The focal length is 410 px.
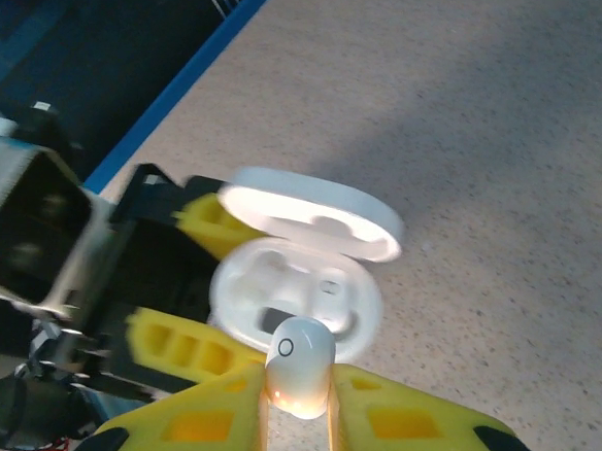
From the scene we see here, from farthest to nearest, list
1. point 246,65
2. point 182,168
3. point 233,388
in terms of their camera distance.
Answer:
point 246,65, point 182,168, point 233,388

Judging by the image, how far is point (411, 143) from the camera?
41.8 cm

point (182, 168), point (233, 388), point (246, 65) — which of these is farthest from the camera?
point (246, 65)

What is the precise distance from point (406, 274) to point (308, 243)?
0.231 m

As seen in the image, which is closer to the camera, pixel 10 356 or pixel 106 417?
pixel 10 356

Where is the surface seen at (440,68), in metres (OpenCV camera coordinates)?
(0.153, -0.173, 0.449)

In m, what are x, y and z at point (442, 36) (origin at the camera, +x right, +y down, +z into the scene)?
(0.163, -0.217, 0.469)

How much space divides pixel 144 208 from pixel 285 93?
0.406 m

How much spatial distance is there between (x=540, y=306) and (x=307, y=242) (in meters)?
0.243

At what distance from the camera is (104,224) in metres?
0.174

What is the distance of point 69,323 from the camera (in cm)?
15.1

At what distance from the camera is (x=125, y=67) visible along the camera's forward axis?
628 mm

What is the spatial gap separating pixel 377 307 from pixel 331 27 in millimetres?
523

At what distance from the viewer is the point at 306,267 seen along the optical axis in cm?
14.1

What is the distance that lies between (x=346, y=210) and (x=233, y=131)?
461mm

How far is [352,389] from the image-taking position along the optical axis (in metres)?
0.076

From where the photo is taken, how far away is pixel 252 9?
676 millimetres

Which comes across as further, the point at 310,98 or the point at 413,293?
the point at 310,98

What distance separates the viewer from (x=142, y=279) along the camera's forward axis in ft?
0.561

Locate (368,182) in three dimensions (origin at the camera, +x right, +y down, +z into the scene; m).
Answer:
(0.069, -0.044, 0.418)

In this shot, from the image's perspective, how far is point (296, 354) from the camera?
0.088m

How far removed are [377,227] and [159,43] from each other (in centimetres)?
65.8

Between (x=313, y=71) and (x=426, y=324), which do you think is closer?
(x=426, y=324)
